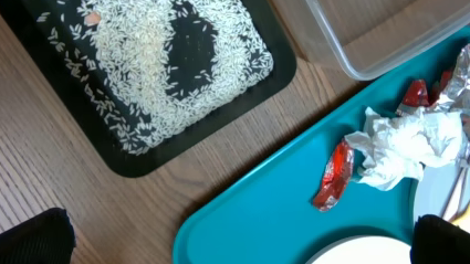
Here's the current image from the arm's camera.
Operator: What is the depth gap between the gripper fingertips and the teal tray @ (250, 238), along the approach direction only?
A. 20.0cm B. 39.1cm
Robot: A. 20.0cm
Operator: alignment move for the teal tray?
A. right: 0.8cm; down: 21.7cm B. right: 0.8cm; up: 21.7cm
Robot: A. right: 0.8cm; down: 21.7cm
